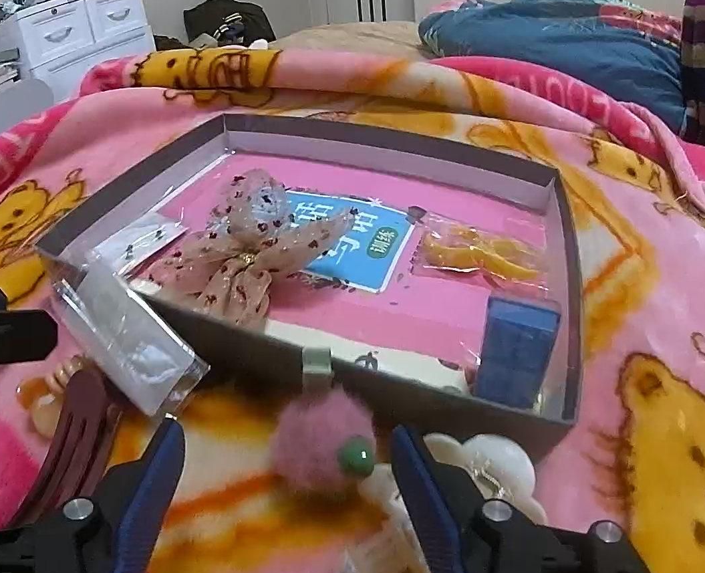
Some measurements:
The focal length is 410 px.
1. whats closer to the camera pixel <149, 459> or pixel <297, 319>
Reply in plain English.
Should be pixel <149, 459>.
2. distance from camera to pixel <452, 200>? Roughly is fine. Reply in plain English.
0.31 m, roughly.
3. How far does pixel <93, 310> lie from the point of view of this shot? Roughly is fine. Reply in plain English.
About 0.16 m from the camera.
